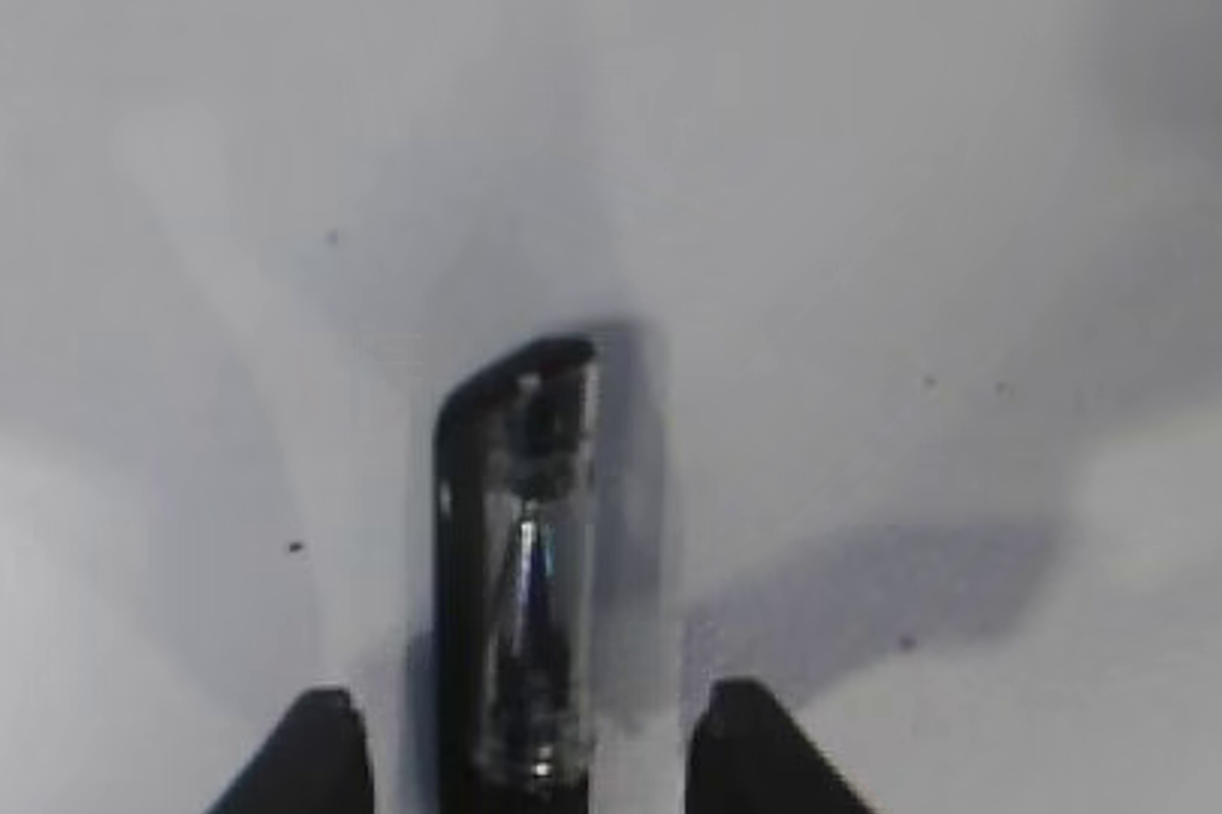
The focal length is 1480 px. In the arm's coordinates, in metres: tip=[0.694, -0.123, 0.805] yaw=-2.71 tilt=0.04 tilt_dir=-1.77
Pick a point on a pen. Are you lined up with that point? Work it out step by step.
Pen: at (520, 423)
Where the gripper would land: (522, 721)
Offset right in the image ≈ 0.001 m
Offset up in the image ≈ 0.025 m
Image right, in the arm's axes = (cos(yaw), sin(yaw)) = (cos(-2.71), sin(-2.71)) = (-0.908, -0.418)
Image up, in the arm's axes = (-sin(yaw), cos(yaw)) = (0.418, -0.908)
Move = offset right · image right + offset up · image up = 0.001 · (-0.908, -0.418) + 0.025 · (0.418, -0.908) = (0.010, -0.023) m
New position = tip + move = (0.694, -0.123) + (0.010, -0.023) = (0.704, -0.146) m
Distance to move = √(0.010² + (-0.023)²) = 0.025 m
Lined up (within 0.02 m)? 0.025 ≥ 0.02, so no
